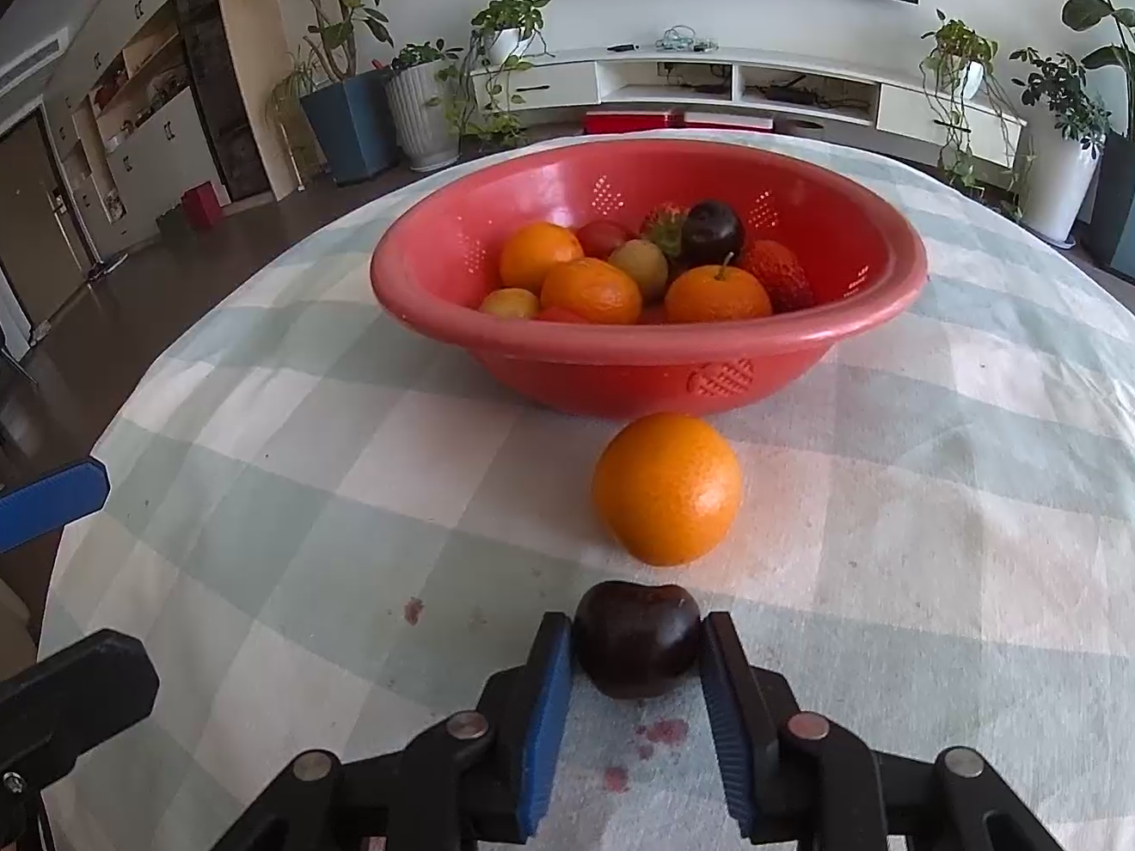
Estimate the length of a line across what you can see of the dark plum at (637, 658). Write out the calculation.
Real size ≈ 2.6 cm
Edge pixels: (637, 583), (637, 699)
Apparent size = 699 - 583 = 116 px
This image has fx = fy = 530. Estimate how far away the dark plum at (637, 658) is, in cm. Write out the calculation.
Distance = focal length × real size / apparent size = 530 × 2.6 / 116 = 11.9 cm
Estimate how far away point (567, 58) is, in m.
1.425
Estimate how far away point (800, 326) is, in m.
0.111
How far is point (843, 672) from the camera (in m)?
0.122
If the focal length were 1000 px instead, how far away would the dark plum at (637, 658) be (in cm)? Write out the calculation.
Distance = focal length × real size / apparent size = 1000 × 2.6 / 116 = 22.4 cm
